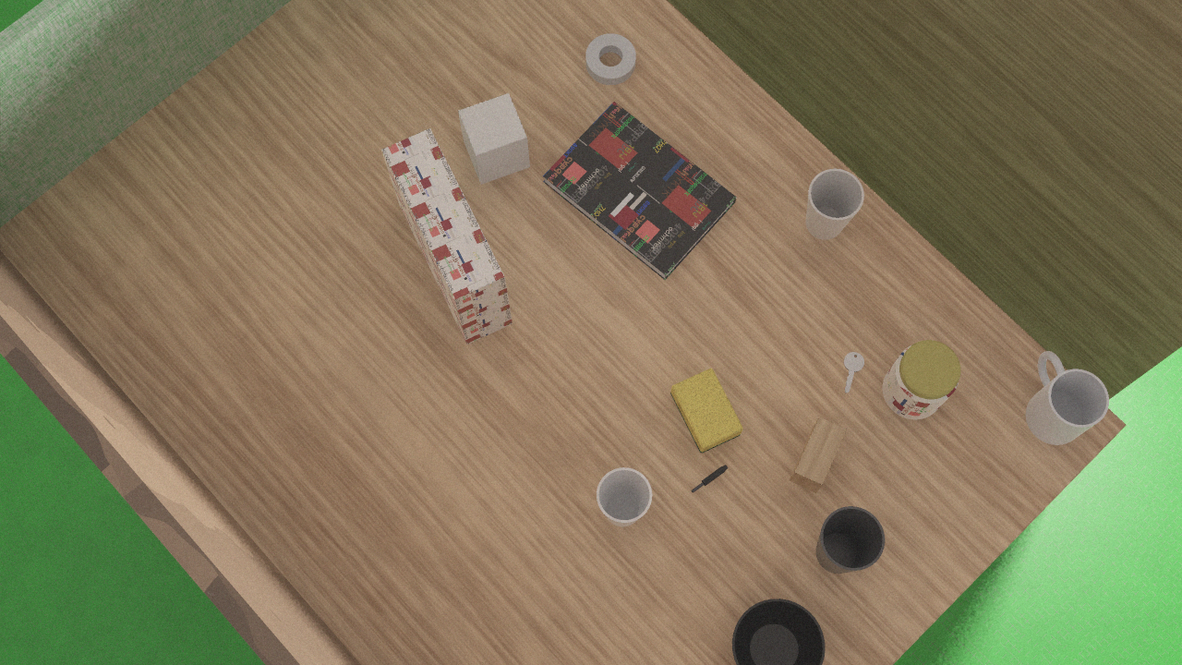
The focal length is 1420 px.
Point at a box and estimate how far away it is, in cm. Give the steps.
Position in the image: (449, 235)
Edge pixels: (403, 141), (495, 331)
Apparent span = sqrt((495 - 403)**2 + (331 - 141)**2) = 211 px
Actual span ~ 26.3 cm
Depth = focal length * actual span / apparent span = 1420 * 26.3 / 211 = 177.0 cm
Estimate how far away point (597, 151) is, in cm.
185.6
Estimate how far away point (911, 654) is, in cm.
248.3
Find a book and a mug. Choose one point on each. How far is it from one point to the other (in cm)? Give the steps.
Book: pixel (639, 189), depth ~ 183.9 cm
Mug: pixel (1069, 401), depth ~ 177.1 cm
Offset in the image plane ~ 60.1 cm
Depth offset = 183.9 - 177.1 = 6.8 cm
Total distance = sqrt(offset in the image plane**2 + depth offset**2) = sqrt(60.1**2 + 6.8**2) = 60.5 cm
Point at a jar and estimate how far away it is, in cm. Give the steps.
Position in the image: (922, 380)
Edge pixels: (897, 358), (945, 400)
Apparent span = sqrt((945 - 897)**2 + (400 - 358)**2) = 64 px
Actual span ~ 7.4 cm
Depth = focal length * actual span / apparent span = 1420 * 7.4 / 64 = 164.2 cm
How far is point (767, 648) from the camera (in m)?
1.678
